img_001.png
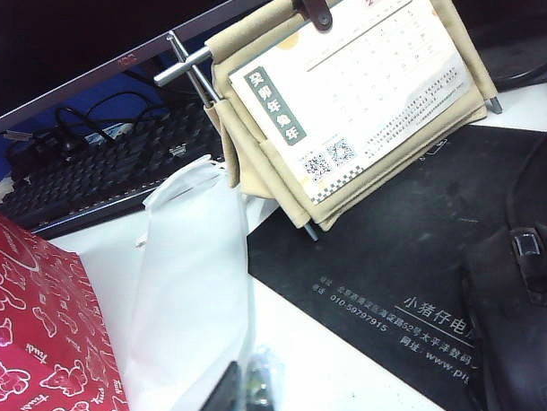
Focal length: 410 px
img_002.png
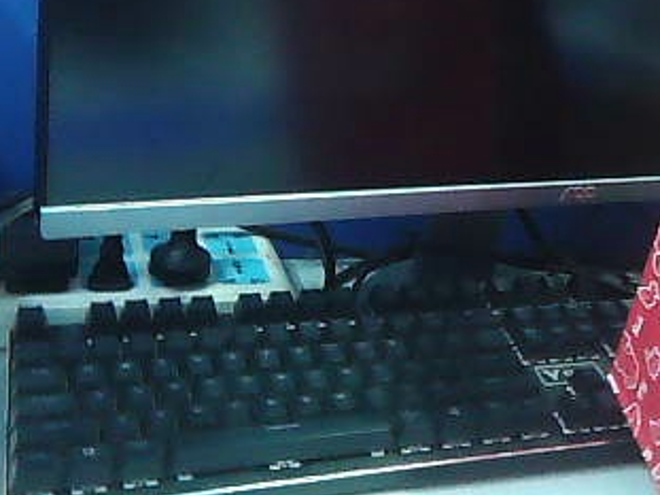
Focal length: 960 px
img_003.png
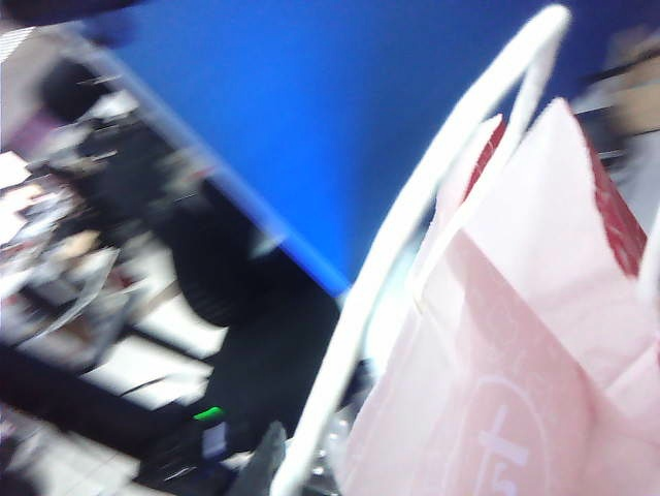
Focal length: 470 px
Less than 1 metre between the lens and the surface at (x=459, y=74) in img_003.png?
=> Yep.
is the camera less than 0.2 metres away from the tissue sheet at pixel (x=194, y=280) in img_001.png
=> Nope.
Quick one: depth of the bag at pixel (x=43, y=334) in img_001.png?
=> 0.234 metres from the camera.
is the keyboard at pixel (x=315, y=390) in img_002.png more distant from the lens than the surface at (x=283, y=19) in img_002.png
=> Yep.
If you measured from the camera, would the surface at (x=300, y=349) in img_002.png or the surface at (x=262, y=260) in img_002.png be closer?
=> The surface at (x=300, y=349) in img_002.png sits closer.
